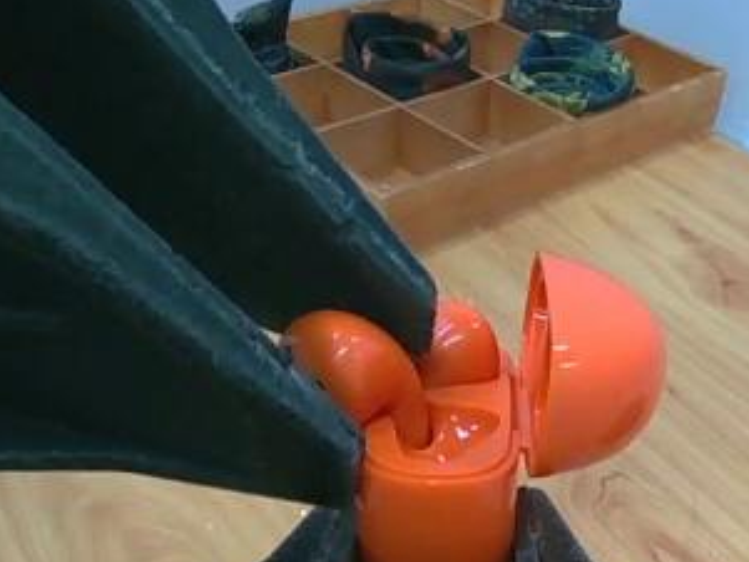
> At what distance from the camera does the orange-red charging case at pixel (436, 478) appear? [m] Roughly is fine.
0.11 metres
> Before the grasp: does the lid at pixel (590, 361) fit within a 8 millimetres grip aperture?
No
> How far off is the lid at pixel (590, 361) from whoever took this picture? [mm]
113 millimetres
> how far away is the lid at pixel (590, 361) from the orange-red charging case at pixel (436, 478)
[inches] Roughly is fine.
1 inch
